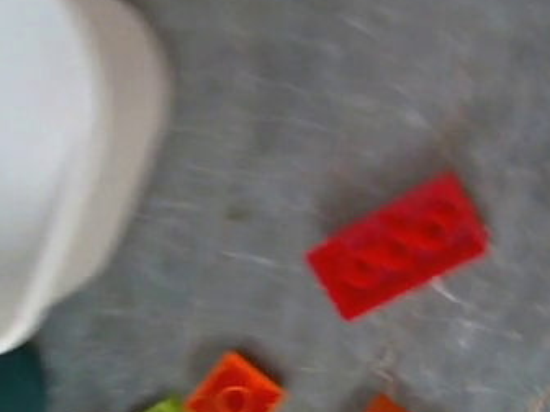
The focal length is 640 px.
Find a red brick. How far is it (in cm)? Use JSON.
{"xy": [398, 244], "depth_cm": 24.1}
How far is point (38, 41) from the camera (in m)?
0.286
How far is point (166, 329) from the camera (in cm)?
30.5
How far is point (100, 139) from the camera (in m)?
0.216
